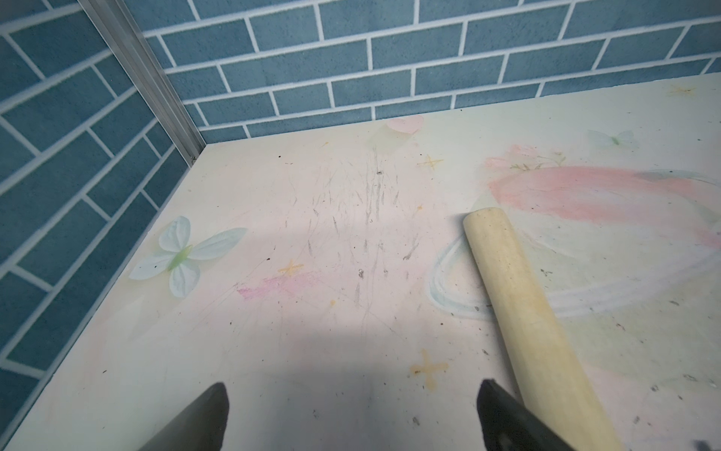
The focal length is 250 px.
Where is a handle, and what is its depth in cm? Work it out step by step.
Position in the image: (557, 390)
Edge pixels: (507, 351), (559, 325)
Size in the image = √((559 - 507)² + (351 - 325)²) = 58 px
Actual size ≈ 3.4 cm
Distance = focal length × actual size / size in the image = 250 × 3.4 / 58 = 14.7 cm
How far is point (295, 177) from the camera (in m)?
0.317
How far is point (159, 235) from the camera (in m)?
0.289
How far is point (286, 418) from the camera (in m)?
0.156
